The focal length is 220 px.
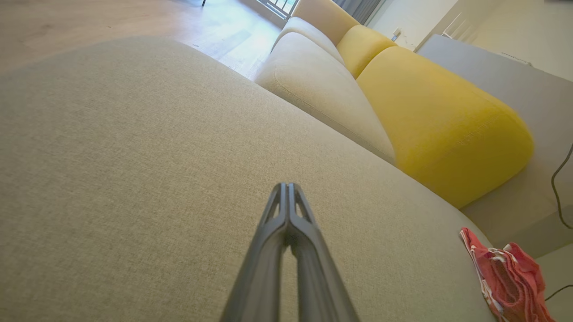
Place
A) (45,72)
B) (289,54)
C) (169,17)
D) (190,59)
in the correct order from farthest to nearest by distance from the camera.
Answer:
(169,17) → (289,54) → (190,59) → (45,72)

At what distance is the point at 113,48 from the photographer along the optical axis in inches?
11.36

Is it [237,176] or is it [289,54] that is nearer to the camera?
[237,176]

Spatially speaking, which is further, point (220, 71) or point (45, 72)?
point (220, 71)

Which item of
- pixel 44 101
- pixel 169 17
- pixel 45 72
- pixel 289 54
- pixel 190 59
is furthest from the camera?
pixel 169 17

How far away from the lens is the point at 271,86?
2.148 feet

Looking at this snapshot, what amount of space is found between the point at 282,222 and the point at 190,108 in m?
0.24

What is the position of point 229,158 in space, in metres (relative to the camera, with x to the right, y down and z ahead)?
(-0.065, -0.014, 0.248)

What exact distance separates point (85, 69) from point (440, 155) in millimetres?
895

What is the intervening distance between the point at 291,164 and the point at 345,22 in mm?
2835

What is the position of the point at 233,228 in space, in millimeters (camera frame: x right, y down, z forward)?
(-49, 53, 199)

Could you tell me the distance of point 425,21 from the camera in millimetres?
1743

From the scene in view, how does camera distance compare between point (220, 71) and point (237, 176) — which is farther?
point (220, 71)

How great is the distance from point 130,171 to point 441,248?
0.47m

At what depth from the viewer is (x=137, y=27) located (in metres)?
1.10

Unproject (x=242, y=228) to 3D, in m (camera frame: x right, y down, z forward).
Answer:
(-0.041, 0.054, 0.204)

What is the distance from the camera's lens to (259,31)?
245.7 centimetres

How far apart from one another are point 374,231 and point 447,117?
68.3 centimetres

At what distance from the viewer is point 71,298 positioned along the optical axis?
12.3cm

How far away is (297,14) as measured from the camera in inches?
100.64

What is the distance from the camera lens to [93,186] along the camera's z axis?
0.16m

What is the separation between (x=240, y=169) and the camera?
9.70 inches

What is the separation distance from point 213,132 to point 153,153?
0.249 feet
